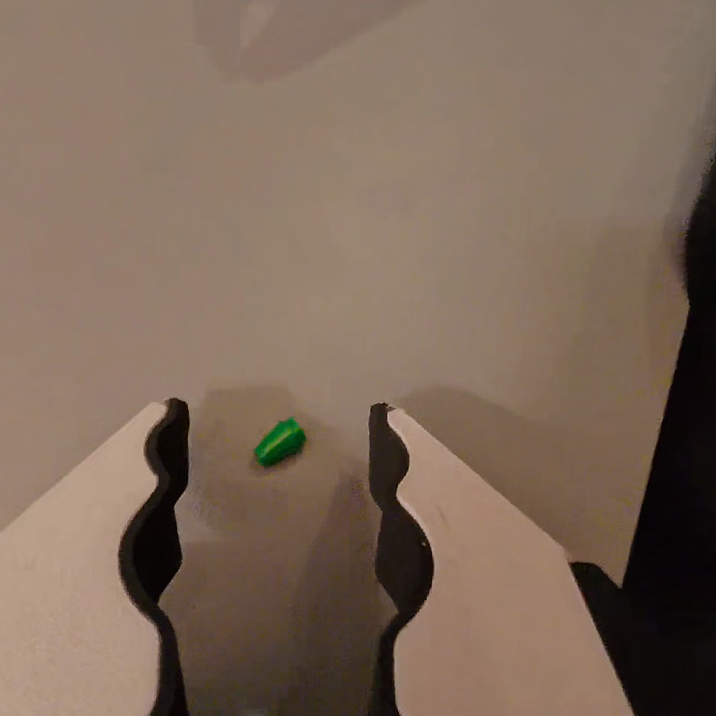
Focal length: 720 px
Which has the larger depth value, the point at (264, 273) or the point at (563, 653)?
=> point at (264, 273)
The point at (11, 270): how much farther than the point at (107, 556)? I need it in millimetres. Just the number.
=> 80
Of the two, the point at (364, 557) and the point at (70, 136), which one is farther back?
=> point at (70, 136)
